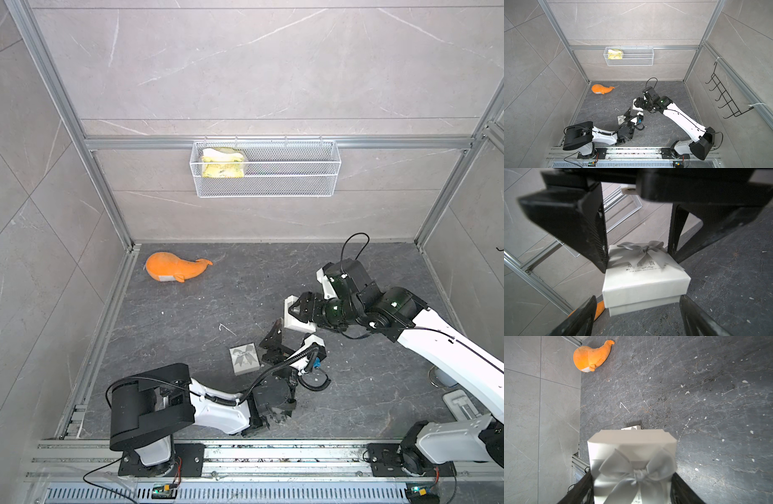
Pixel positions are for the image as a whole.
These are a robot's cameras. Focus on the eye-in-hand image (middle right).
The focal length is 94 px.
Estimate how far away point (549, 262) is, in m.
0.594
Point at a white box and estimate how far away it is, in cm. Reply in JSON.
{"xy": [643, 284], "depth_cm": 7.7}
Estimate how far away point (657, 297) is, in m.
0.084
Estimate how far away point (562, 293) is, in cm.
65.3
